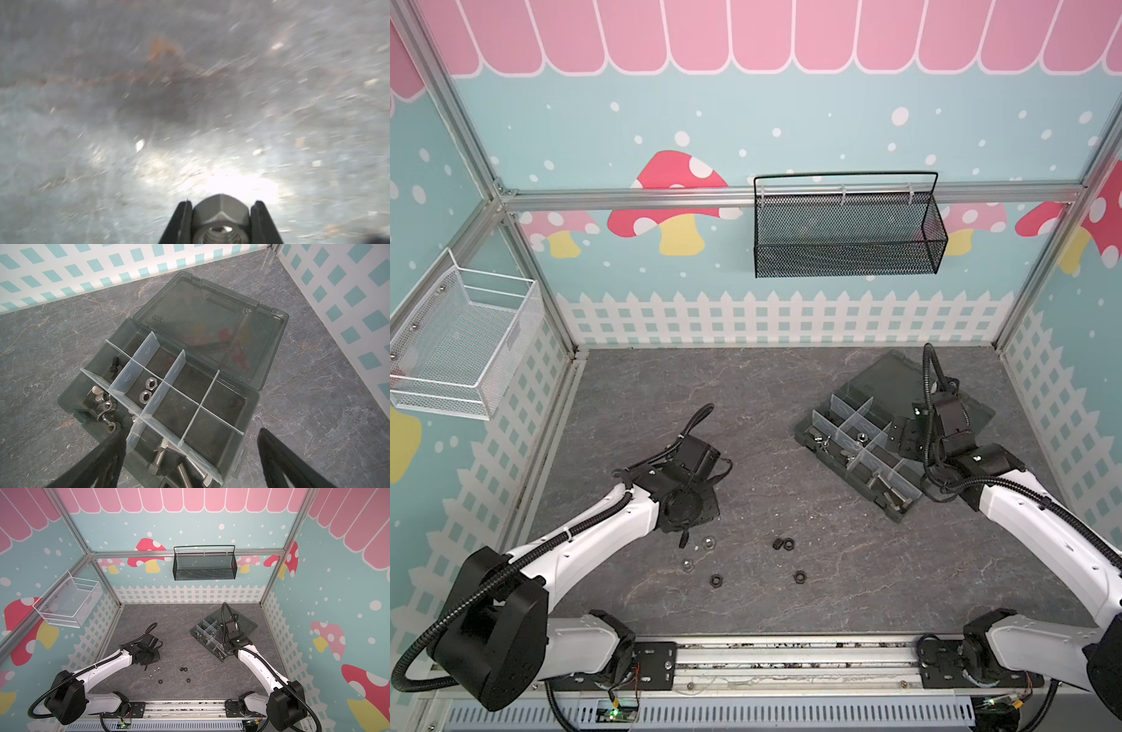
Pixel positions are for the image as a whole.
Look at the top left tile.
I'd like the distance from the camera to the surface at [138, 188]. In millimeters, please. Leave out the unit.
157
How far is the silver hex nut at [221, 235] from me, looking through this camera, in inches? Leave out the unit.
3.8
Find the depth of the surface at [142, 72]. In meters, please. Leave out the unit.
0.137
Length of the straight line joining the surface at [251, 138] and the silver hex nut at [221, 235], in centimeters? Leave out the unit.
7.1
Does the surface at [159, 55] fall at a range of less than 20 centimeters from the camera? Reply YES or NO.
YES.
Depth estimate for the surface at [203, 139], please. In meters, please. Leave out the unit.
0.150
